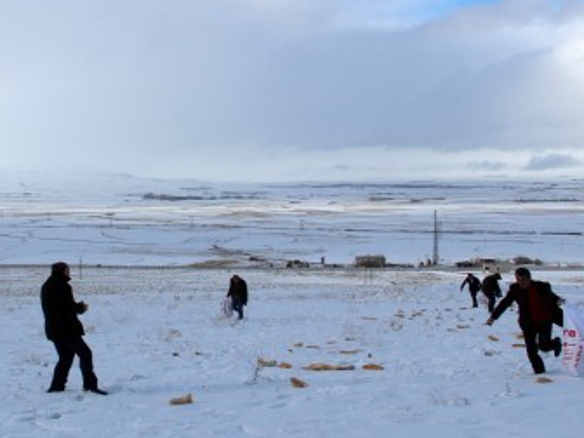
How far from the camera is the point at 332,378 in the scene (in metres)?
10.7

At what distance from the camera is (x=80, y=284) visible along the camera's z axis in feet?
124

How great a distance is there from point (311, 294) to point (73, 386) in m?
19.7

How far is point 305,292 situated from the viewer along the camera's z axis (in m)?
30.5

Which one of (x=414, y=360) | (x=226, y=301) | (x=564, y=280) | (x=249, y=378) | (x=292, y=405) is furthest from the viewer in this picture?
(x=564, y=280)

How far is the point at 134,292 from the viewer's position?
32.0 meters

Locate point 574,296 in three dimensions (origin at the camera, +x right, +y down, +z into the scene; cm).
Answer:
(974, 270, 3138)

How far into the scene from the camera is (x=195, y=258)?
63928mm

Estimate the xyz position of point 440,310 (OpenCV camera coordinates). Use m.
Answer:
(3.87, 2.40, 23.31)

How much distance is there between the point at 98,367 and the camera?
11.7m

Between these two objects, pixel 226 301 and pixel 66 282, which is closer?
pixel 66 282

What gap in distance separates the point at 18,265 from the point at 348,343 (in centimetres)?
4610

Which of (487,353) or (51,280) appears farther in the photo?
(487,353)

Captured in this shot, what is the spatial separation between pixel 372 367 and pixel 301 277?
32.9 m

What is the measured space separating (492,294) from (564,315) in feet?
36.1

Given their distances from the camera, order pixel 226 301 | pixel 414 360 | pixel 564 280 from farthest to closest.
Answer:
pixel 564 280, pixel 226 301, pixel 414 360

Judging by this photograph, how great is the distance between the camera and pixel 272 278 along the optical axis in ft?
140

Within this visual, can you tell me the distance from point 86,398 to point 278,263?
165ft

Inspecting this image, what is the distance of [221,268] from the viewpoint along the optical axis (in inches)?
2111

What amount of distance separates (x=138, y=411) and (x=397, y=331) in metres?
9.55

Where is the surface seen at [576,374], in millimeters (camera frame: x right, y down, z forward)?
(3281, 1813, 10484)

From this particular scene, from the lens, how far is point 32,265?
57.4 meters

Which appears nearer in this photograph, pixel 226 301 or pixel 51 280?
pixel 51 280
